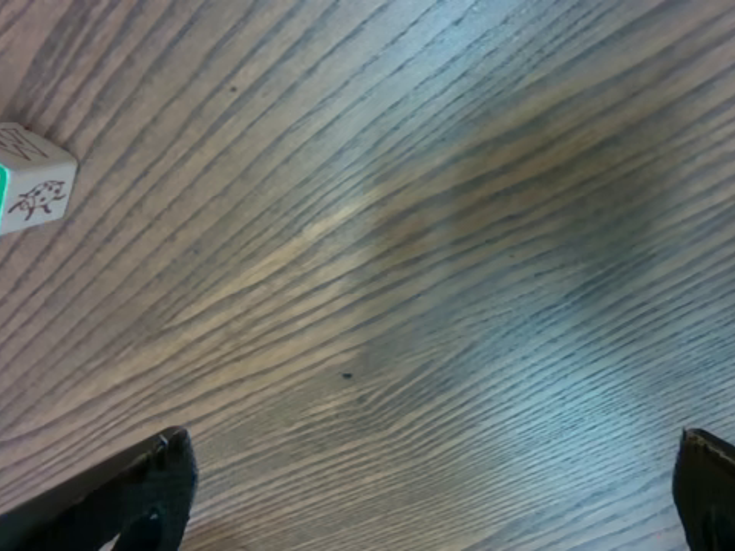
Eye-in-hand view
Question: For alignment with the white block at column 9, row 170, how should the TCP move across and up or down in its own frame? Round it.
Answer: left: 15 centimeters, then up: 3 centimeters

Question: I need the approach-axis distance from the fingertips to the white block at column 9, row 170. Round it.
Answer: around 10 centimeters

